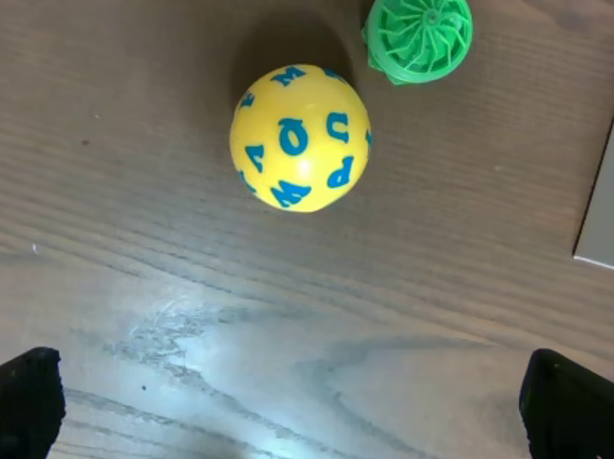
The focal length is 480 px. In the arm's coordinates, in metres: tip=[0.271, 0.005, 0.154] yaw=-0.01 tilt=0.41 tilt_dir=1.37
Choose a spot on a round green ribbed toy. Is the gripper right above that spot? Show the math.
Round green ribbed toy: pixel (418, 27)
Where the gripper would land: (259, 250)
Offset right in the picture: about 0.075 m
Offset up in the picture: about 0.111 m
Picture right, in the arm's axes = (cos(yaw), sin(yaw)) = (cos(-0.01), sin(-0.01)) = (1.000, -0.010)
Picture up, in the arm's axes = (-sin(yaw), cos(yaw)) = (0.010, 1.000)
Move = offset right * picture right + offset up * picture up = 0.075 * (1.000, -0.010) + 0.111 * (0.010, 1.000) = (0.076, 0.110) m
Target = tip + move = (0.271, 0.005) + (0.076, 0.110) = (0.347, 0.115) m
Length of the move = sqrt(0.076^2 + 0.110^2) = 0.134 m
Lined up (within 0.02 m)? 0.134 >= 0.02, so no
